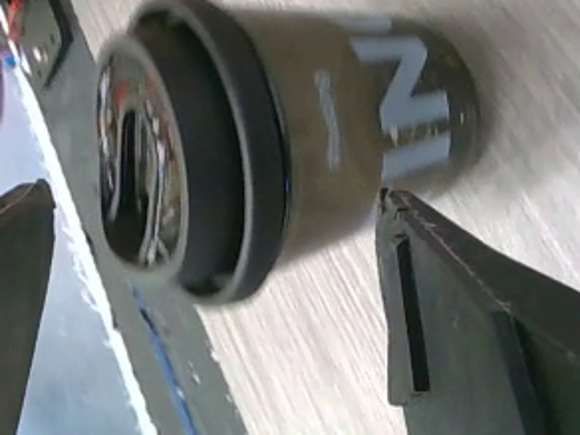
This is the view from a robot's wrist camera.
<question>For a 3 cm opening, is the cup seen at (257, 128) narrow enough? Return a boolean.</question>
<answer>False</answer>
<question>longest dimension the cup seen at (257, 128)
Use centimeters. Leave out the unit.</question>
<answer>11.7</answer>
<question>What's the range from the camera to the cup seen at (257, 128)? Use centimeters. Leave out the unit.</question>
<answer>18.5</answer>
